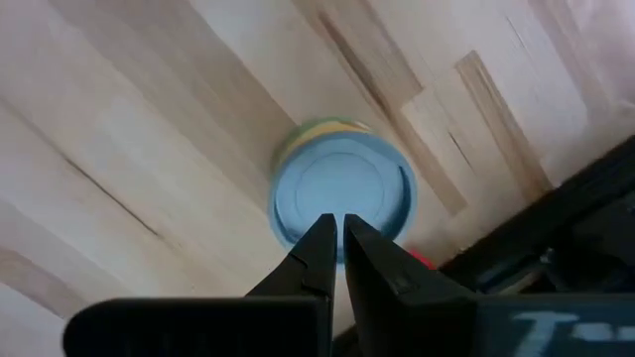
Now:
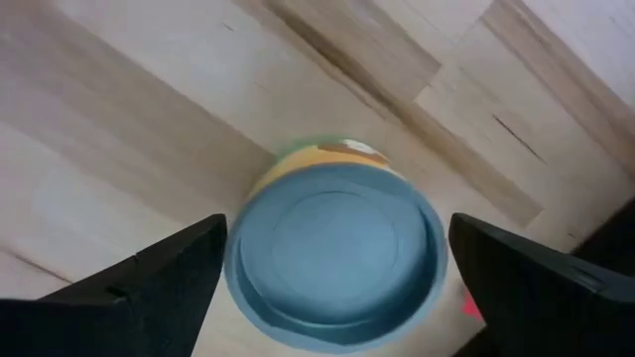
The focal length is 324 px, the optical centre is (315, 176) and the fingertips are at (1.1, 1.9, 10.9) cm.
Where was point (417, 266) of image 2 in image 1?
[395, 212]
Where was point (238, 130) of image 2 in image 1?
[279, 102]
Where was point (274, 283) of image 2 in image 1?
[295, 218]
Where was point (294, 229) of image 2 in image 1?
[312, 176]
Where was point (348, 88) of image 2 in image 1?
[359, 88]
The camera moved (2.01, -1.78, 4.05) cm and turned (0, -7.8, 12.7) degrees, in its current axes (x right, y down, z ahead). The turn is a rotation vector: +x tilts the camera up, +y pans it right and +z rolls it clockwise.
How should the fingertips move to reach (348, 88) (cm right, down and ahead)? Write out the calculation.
Same point in image 1: (359, 88)
Lens distortion: small
With the camera's turn undone = (359, 88) rotated by (0, 7.8, -12.7) degrees = (383, 73)
Disparity in x = 383 - 348 = 35 px
Pixels from centre = 383 - 315 = 68 px
Depth = (focal length × move right - pixels from centre × move ahead) / disparity = (324 × 2.01 - 68 × 4.05) / 35 = (651.24 - 275.4) / 35 = 375.84 / 35 = 10.7 cm
Right of the camera = (x - centre x) × depth / focal length = (348 - 315) × 10.7 / 324 = 1.1 cm
Down from the camera = (y - centre y) × depth / focal length = (88 - 176) × 10.7 / 324 = -2.9 cm
Offset = (right, down, depth) - fingertips = (1.1, -2.9, 10.7) - (1.1, 1.9, 10.9) = (0.0, -4.8, -0.2) cm
Between the fingers? no
